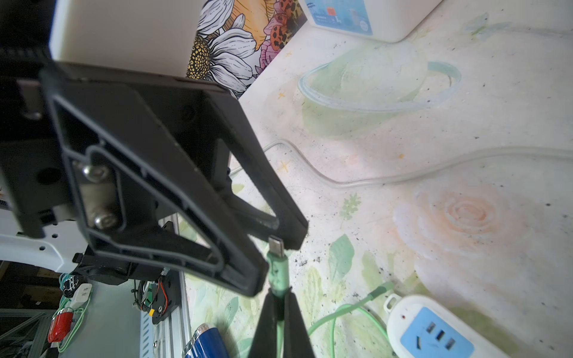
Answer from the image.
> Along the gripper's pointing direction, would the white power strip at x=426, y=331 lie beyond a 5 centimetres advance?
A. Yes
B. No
B
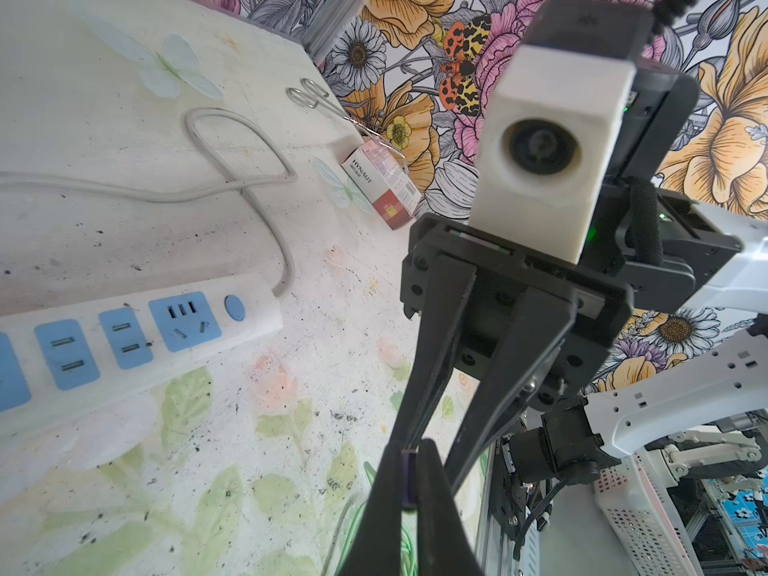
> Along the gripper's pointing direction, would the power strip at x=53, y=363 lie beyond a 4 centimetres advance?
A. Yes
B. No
A
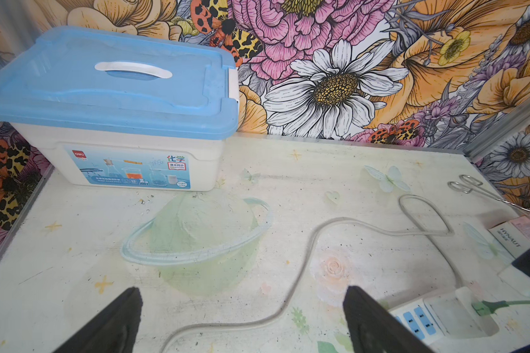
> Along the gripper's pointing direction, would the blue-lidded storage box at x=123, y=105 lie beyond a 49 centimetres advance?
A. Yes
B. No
B
